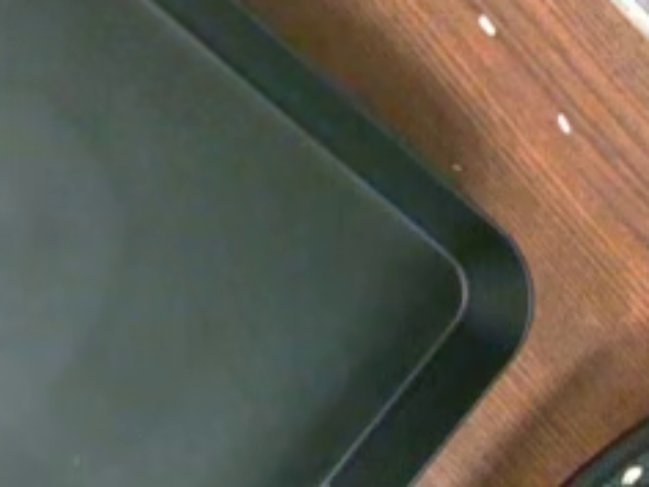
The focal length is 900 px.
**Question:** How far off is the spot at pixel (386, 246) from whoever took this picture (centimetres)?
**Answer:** It's roughly 27.5 cm from the lens.

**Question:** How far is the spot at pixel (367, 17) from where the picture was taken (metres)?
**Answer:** The depth is 0.279 m.

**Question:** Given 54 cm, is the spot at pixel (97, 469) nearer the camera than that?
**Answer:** Yes

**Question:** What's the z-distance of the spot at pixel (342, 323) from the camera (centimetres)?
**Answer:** That's 27.5 cm.

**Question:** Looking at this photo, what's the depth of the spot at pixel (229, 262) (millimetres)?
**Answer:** Roughly 273 mm.

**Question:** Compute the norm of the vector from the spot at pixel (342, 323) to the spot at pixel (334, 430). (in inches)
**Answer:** About 1.3 in.

